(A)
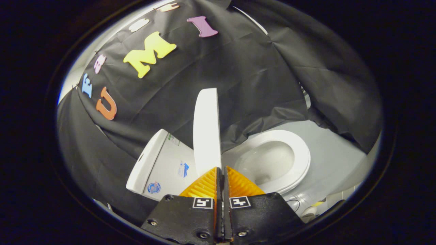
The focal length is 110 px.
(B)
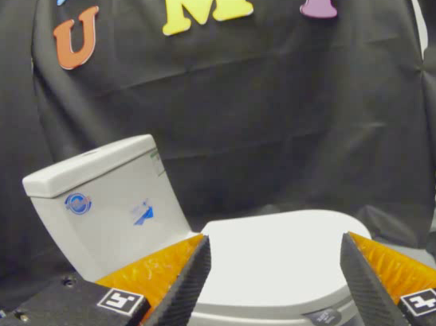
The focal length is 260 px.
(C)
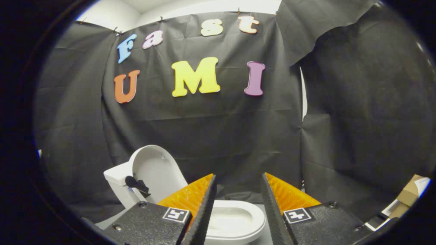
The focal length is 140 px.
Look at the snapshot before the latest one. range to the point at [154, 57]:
97.6 centimetres
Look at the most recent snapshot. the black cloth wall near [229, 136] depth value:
112.0 centimetres
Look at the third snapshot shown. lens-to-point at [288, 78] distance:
89.9 centimetres
